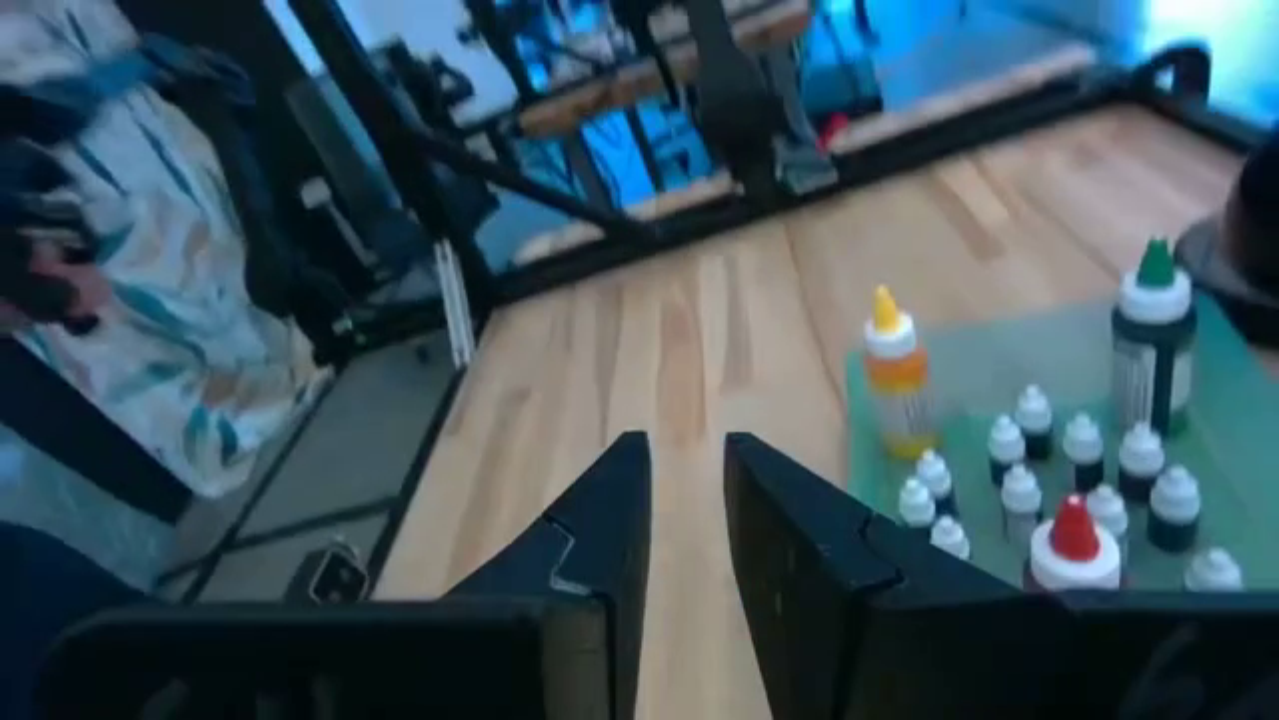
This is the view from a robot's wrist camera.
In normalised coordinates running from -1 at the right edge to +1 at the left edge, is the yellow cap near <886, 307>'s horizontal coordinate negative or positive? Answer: negative
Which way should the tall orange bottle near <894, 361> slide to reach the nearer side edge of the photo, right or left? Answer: right
